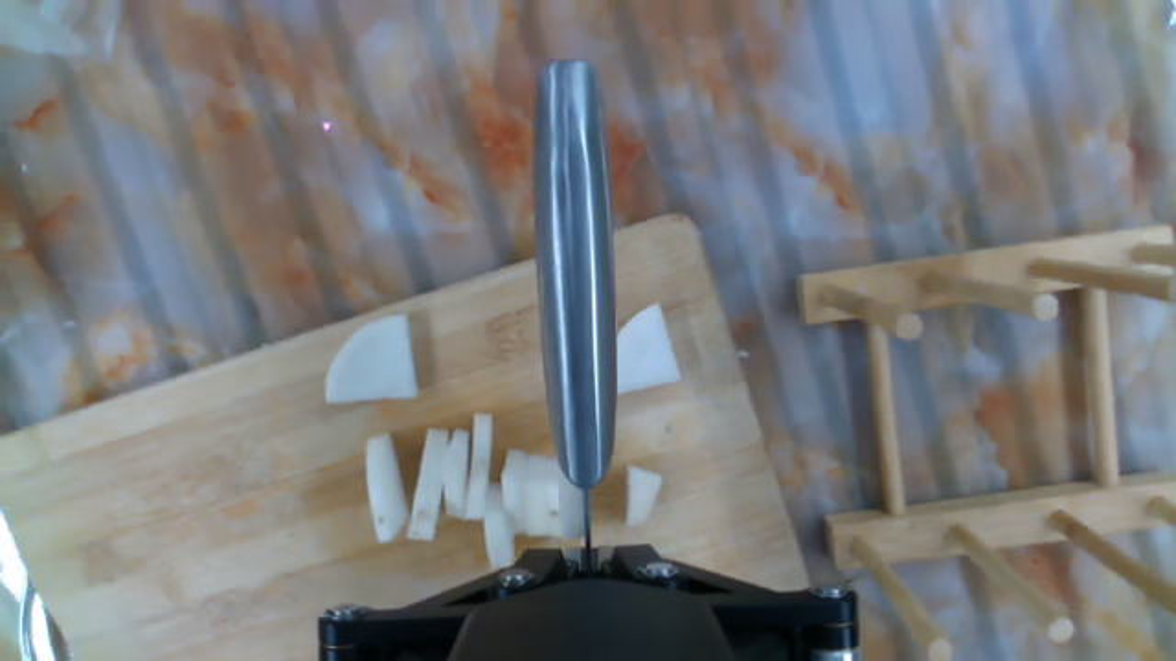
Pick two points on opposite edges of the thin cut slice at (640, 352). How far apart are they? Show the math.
Physical size ≈ 3.1 cm
Edges: (631, 319), (650, 386)
Size in the image = √((650 − 631)² + (386 − 319)²) = 70 px
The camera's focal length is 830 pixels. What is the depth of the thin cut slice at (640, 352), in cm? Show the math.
Distance from the camera = focal length × physical size ÷ size in the image = 830 × 3.1 ÷ 70 = 36.8 cm
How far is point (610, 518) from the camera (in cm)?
37.6
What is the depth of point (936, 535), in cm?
37.8
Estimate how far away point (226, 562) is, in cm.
38.4
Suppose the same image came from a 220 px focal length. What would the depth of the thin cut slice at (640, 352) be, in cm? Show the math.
Distance from the camera = focal length × physical size ÷ size in the image = 220 × 3.1 ÷ 70 = 9.7 cm
